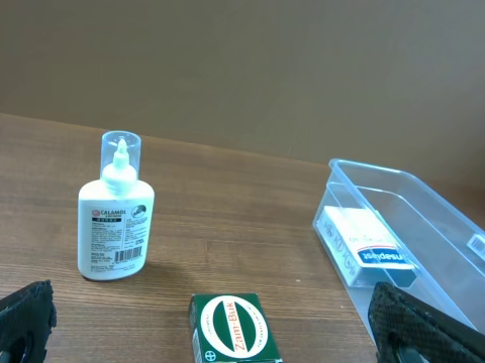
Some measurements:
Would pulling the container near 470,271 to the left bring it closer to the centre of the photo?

yes

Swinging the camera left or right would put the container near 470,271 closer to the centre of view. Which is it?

right

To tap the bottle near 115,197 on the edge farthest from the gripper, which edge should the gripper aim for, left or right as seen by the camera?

left

